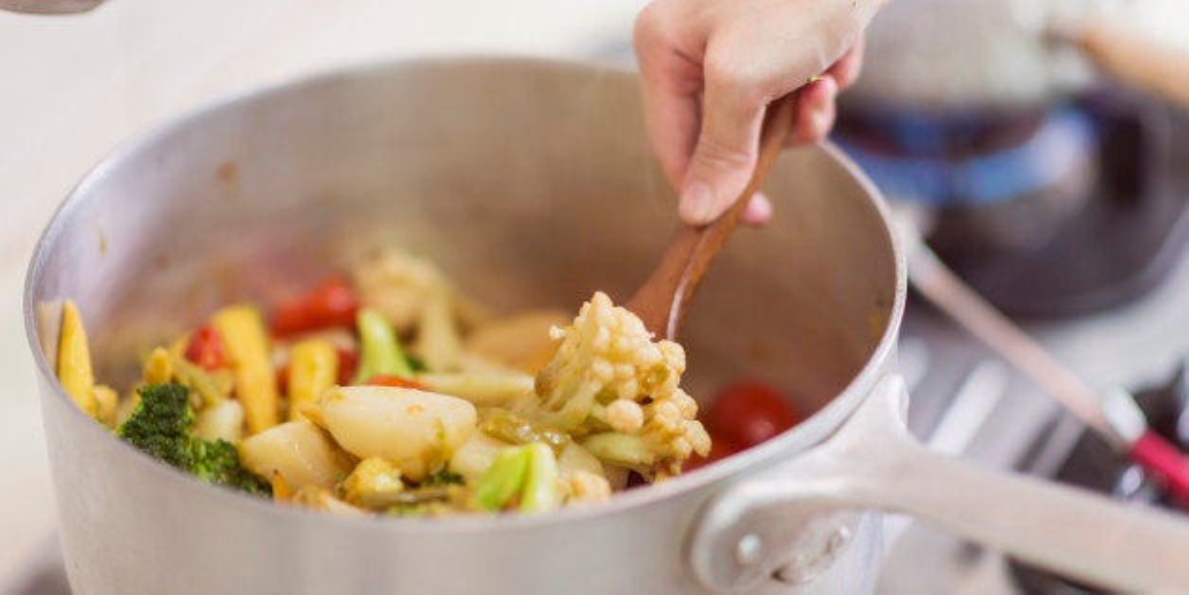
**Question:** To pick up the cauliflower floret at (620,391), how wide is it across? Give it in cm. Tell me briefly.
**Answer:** Side to side, the width of the cauliflower floret at (620,391) is about 3.7 cm.

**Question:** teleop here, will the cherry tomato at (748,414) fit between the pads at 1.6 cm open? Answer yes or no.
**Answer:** no

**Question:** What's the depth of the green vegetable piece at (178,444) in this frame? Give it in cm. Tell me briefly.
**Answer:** The camera sees the green vegetable piece at (178,444) at a depth of 57.5 cm.

